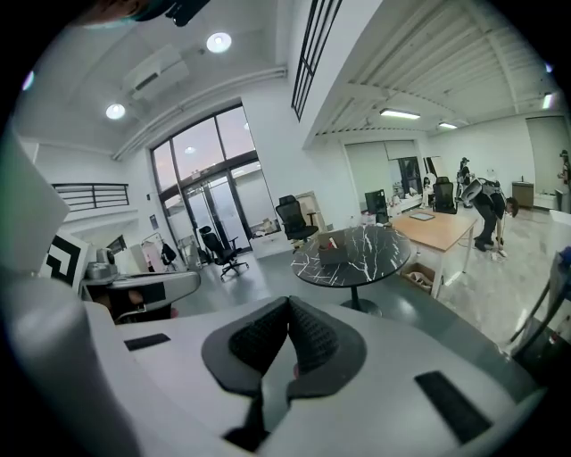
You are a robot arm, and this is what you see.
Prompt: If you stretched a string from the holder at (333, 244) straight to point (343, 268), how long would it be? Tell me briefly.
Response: Roughly 0.5 feet in a straight line.

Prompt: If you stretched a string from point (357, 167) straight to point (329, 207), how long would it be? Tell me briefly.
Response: Roughly 5.6 feet in a straight line.

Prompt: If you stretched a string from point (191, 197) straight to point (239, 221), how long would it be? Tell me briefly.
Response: Roughly 5.9 feet in a straight line.

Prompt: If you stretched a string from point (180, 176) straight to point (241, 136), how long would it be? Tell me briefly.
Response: Roughly 7.6 feet in a straight line.

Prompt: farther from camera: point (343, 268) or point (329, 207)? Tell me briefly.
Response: The farther one is point (329, 207).

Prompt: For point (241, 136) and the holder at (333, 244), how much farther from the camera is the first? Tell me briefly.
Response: Point (241, 136) sits 8.7 feet further back.

